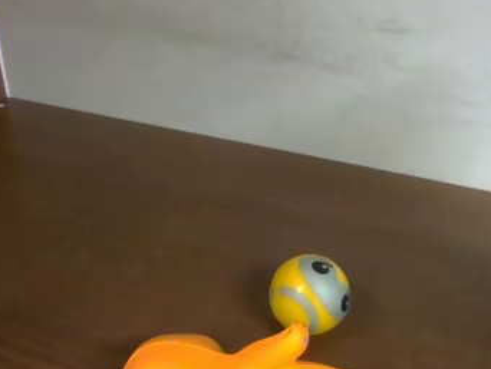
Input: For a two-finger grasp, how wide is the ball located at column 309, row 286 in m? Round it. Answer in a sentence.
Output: The real width of the ball located at column 309, row 286 is roughly 0.05 m.
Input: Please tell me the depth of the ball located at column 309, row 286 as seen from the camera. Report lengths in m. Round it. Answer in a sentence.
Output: The depth of the ball located at column 309, row 286 is 0.31 m.
